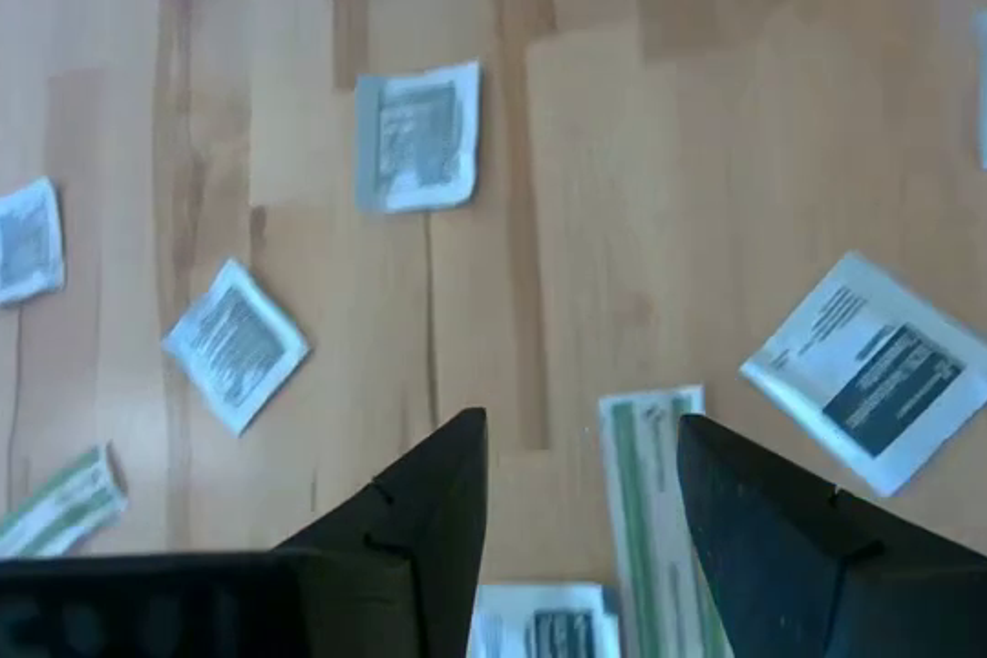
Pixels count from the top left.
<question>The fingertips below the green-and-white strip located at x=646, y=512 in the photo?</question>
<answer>Nope.</answer>
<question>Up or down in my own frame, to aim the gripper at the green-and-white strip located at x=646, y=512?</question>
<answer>For pointing at the green-and-white strip located at x=646, y=512, the required vertical shift in the tool frame is down.</answer>
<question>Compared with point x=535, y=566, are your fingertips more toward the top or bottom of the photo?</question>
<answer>The fingertips are nearer the top of the photo than point x=535, y=566.</answer>
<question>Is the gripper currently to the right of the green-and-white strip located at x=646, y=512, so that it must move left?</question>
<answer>Nope</answer>
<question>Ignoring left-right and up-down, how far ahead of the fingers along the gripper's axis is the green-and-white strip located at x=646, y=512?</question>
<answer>The remaining forward travel before the fingers are even with the green-and-white strip located at x=646, y=512 is 66 mm.</answer>
